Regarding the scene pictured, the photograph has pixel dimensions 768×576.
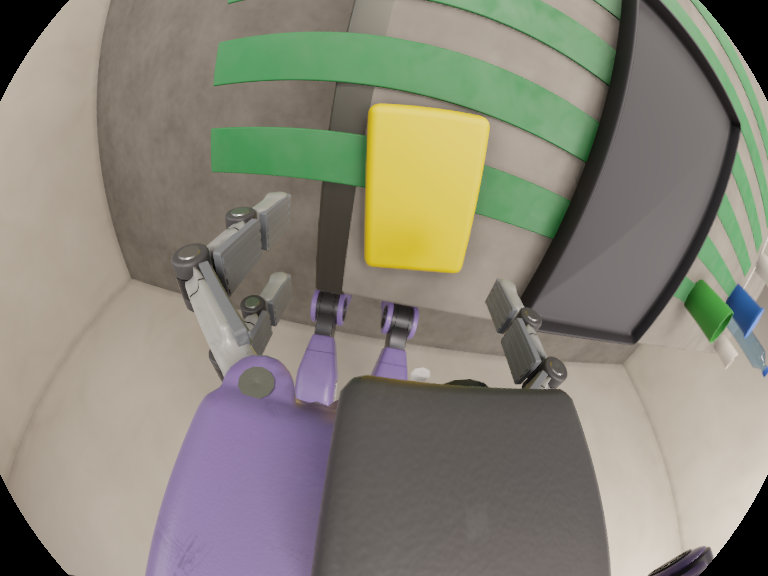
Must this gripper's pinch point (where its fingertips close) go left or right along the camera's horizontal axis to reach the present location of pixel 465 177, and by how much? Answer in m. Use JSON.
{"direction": "right", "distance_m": 0.054}

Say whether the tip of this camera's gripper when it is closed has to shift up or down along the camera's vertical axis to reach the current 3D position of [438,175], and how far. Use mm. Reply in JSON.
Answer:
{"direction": "up", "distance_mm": 72}

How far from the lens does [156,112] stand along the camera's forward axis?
2.234ft

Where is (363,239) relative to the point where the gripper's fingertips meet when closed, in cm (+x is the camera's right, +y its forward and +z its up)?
(-2.5, 8.1, 3.4)

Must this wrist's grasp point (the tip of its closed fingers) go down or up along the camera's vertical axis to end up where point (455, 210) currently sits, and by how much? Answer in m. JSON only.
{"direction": "up", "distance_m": 0.050}

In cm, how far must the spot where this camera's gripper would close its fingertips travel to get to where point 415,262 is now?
7.2

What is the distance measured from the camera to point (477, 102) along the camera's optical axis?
5.95 inches

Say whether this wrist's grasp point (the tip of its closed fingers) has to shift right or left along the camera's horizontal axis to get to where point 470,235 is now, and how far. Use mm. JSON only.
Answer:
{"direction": "right", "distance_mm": 74}

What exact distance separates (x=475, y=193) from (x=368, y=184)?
0.271ft

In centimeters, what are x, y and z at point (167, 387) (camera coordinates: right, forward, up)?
(-108.5, 89.9, -49.9)

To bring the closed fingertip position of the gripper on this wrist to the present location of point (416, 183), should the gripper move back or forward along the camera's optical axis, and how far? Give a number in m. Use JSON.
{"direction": "forward", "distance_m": 0.026}

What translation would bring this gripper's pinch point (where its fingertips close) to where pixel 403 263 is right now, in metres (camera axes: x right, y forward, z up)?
(0.011, 0.070, 0.011)

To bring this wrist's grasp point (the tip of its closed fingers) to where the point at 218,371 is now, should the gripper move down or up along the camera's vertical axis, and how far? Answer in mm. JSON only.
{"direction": "down", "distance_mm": 51}

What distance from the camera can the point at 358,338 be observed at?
57.33 inches

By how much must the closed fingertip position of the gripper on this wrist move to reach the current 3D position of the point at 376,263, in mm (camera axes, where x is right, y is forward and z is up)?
(-13, 71, 11)

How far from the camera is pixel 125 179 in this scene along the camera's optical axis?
2.857ft

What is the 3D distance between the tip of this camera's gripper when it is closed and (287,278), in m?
0.067

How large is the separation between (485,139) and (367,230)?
0.118 m

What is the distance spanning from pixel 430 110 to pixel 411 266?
0.428 ft

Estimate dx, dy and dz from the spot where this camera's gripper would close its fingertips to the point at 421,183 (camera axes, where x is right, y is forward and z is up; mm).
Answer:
(22, 26, 67)
